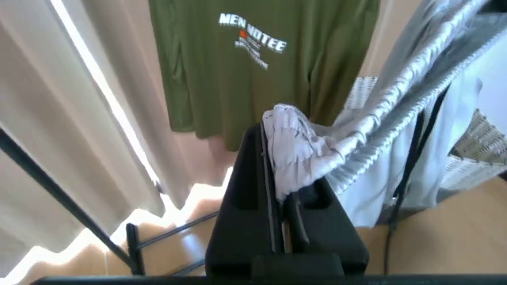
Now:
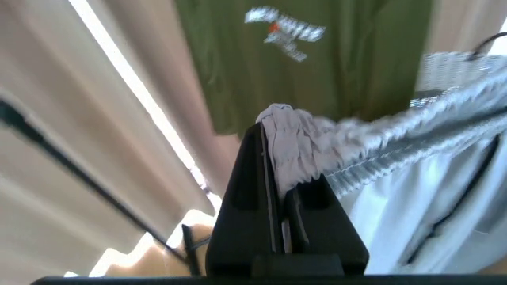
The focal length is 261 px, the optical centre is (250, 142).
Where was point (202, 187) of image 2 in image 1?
[154, 185]
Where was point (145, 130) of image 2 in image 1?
[99, 118]
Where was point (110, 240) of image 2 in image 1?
[39, 236]
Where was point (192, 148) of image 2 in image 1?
[147, 142]
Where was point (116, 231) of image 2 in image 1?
[50, 226]
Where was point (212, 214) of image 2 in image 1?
[161, 214]
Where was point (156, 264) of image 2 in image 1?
[95, 264]
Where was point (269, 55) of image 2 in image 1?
[237, 59]
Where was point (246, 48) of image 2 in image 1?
[216, 49]
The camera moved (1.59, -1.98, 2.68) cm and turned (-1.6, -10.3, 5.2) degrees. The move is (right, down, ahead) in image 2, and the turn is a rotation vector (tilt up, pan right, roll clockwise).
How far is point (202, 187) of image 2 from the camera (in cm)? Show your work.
Same point in image 1: (154, 185)
Lens distortion: small
With the camera's turn undone = (154, 185) rotated by (1.6, 10.3, -5.2) degrees = (208, 182)
Parallax in x = 208 − 202 = 6 px, too small to triangulate
Estimated depth ≈ 93.6 cm
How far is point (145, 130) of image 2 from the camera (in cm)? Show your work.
Same point in image 1: (99, 118)
Lens distortion: small
With the camera's turn undone = (99, 118) rotated by (1.6, 10.3, -5.2) degrees = (154, 124)
Parallax in x = 154 − 145 = 9 px, too small to triangulate
Estimated depth ≈ 72.4 cm
